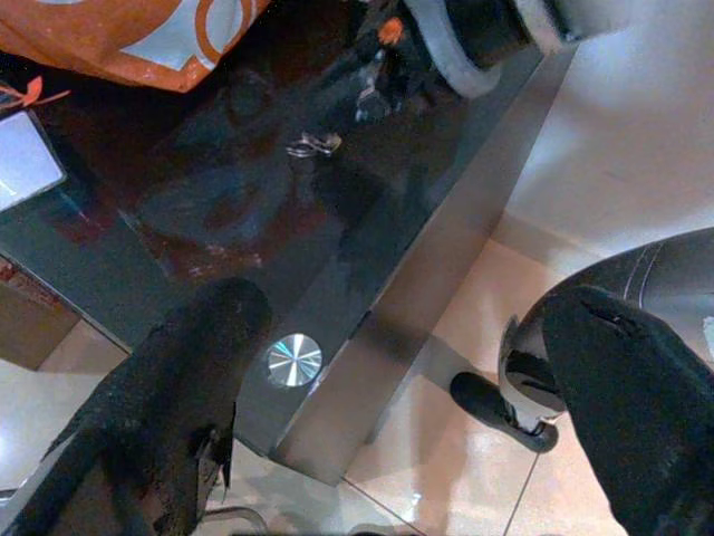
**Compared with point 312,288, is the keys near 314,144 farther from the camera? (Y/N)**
Y

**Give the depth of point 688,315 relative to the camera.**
It's 29cm away.

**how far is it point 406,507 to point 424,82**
~65cm

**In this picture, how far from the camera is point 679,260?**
Close to 30cm.

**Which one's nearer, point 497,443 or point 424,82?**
Point 424,82, it seems.

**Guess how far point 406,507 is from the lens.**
About 69cm from the camera.

